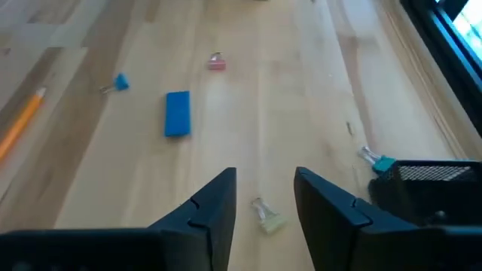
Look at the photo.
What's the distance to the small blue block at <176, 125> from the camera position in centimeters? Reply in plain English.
Relative to the camera, the small blue block at <176, 125> sits at a depth of 19.7 cm.
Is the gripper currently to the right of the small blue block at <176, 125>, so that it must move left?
yep
